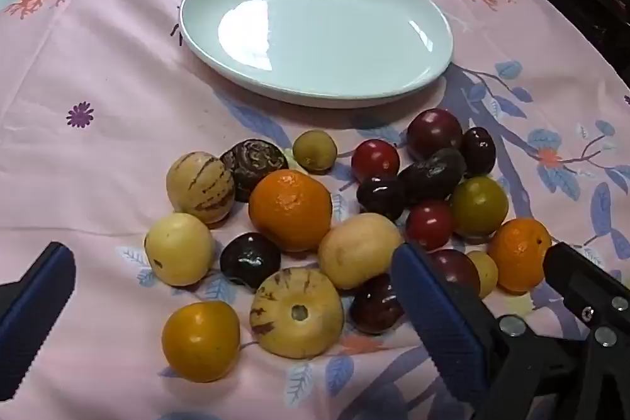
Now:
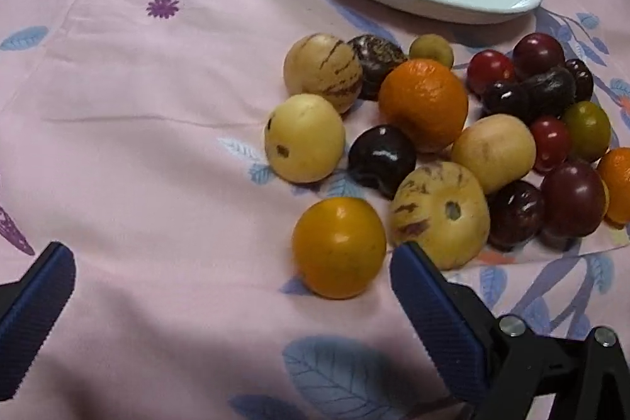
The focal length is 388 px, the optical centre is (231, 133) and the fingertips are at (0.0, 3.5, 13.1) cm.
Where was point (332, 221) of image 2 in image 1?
[190, 325]
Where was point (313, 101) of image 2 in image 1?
[182, 220]
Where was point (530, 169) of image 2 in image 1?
[389, 265]
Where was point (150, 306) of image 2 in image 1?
[61, 381]
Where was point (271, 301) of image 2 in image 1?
[149, 382]
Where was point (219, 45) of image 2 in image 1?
[124, 154]
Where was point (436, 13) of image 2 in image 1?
[327, 103]
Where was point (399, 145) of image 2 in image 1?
[263, 251]
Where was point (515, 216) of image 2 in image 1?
[379, 307]
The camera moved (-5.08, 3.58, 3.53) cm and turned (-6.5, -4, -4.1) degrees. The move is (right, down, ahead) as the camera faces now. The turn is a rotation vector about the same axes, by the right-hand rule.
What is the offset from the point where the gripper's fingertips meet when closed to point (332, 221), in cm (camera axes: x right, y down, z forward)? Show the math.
Match in image 1: (190, 325)
Lens distortion: too large to triangulate
Estimated depth ≈ 13.3 cm
Right of the camera ≈ 3.6 cm
Down from the camera ≈ 3.2 cm
Offset = (right, down, depth) − fingertips = (3.6, 3.2, 13.3) − (0.0, 3.5, 13.1) = (3.6, -0.3, 0.2) cm
Would the fingertips close on that exact spot? maybe
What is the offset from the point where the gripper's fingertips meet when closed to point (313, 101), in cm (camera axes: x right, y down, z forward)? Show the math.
Match in image 1: (182, 220)
Lens distortion: small
Corrected for the turn = (182, 220) rotated by (6.5, 4, 4.1) degrees = (206, 172)
Shift in x = 206 − 313 = -107 px
Pixels from centre = 206 − 231 = -25 px
Depth = (focal length × move right − pixels from centre × move ahead) / shift = (388 × (-5.08) − (-25) × 3.53) / (-107) = (-1971.04 − (-88.25)) / (-107) = -1882.79 / (-107) = 17.6 cm
Right of the camera = (x − centre x) × depth / focal length = (313 − 231) × 17.6 / 388 = 3.7 cm
Down from the camera = (y − centre y) × depth / focal length = (101 − 133) × 17.6 / 388 = -1.5 cm
Offset = (right, down, depth) − fingertips = (3.7, -1.5, 17.6) − (0.0, 3.5, 13.1) = (3.7, -5.0, 4.5) cm
Would the fingertips close on that exact spot? no
